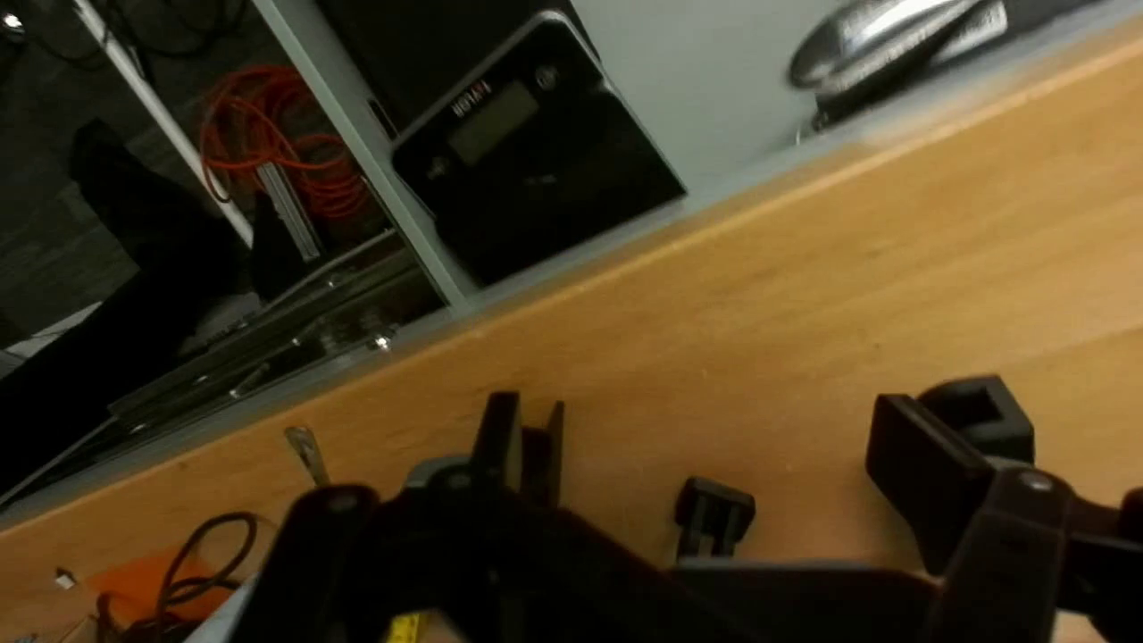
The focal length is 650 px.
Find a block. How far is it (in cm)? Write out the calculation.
Position in the image: (987, 414)
Opposite edges: (948, 381), (1034, 452)
Apparent size = √((1034 - 948)² + (452 - 381)²) = 112 px
Real size ≈ 4.8 cm
Distance from the camera = focal length · real size / apparent size = 650 · 4.8 / 112 = 27.9 cm
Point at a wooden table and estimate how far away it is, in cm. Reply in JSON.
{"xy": [786, 295], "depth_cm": 31.1}
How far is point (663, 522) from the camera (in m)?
0.39
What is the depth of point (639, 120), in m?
0.43
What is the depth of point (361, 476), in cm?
42.0
